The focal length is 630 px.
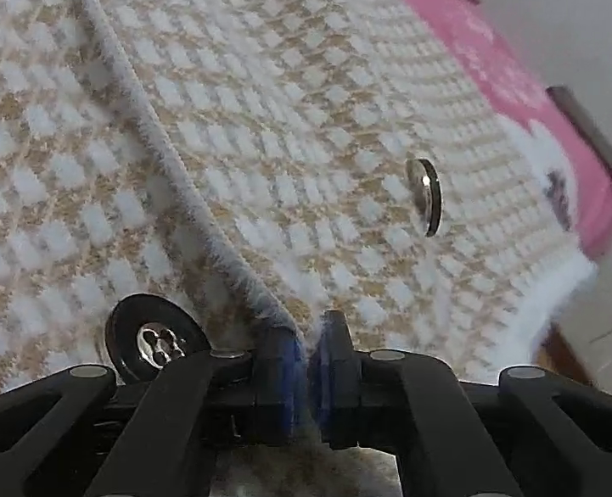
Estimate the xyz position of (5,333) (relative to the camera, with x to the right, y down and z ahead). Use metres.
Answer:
(-0.059, 0.018, 0.115)

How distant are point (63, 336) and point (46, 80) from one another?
65 millimetres

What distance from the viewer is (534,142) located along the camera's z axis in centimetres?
47.2

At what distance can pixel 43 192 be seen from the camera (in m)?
0.132

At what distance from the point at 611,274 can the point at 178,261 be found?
1.431 m

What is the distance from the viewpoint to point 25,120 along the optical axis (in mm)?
135

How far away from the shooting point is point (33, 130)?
0.445ft

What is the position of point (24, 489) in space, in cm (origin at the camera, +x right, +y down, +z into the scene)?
(-3.3, 2.9, 6.6)

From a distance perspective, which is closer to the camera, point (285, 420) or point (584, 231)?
point (285, 420)

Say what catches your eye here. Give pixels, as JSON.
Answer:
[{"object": "pink bed", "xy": [506, 62]}]

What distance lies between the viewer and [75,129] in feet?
0.476

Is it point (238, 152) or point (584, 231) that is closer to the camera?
point (238, 152)

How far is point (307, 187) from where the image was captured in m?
0.189

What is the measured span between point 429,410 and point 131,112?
11.2 cm

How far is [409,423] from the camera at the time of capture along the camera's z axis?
91 mm

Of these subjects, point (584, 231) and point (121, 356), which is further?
point (584, 231)

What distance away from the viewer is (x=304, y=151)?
201mm

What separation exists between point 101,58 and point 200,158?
0.133 feet
